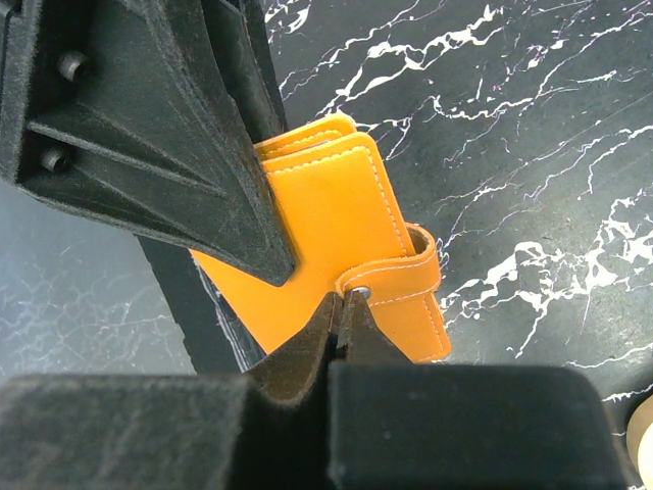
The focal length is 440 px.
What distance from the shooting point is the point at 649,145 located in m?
0.303

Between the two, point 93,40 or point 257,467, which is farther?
point 93,40

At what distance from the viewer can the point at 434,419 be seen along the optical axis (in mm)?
30

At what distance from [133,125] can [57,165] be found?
0.083 ft

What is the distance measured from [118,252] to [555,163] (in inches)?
17.40

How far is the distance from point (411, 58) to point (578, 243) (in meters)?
0.206

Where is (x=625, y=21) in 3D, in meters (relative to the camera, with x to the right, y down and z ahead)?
(0.225, -0.168, 0.312)

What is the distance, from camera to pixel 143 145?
0.124 metres

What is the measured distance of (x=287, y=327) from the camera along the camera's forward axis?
167 mm

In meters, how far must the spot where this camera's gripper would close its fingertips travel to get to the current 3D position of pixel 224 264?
0.043

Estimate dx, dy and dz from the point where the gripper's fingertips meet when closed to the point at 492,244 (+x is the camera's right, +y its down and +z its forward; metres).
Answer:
(0.128, -0.020, 0.195)

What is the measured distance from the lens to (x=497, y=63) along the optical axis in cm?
34.8

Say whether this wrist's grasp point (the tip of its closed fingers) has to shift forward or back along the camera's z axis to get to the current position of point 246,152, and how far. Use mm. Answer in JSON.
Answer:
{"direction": "back", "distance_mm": 28}

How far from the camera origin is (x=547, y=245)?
0.328 metres

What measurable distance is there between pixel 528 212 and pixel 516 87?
10.2 centimetres

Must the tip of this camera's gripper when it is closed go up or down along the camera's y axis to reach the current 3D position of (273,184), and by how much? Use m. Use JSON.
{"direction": "up", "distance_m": 0.037}

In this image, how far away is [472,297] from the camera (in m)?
0.349

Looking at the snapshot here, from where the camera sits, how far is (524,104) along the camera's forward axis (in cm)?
33.9

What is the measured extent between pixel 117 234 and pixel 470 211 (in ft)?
1.226

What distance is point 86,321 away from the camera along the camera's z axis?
0.515 m

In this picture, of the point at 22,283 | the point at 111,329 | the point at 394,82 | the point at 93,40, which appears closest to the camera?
the point at 93,40

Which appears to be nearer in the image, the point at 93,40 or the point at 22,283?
the point at 93,40

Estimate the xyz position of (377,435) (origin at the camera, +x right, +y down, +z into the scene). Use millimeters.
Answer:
(4, 13, 30)

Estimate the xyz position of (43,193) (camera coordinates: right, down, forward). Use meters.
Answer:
(-0.076, -0.014, 0.126)

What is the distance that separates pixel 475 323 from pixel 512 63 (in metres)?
0.211

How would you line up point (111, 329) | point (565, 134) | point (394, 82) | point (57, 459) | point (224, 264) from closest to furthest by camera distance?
point (57, 459) → point (224, 264) → point (565, 134) → point (394, 82) → point (111, 329)

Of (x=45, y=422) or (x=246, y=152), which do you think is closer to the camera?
(x=45, y=422)
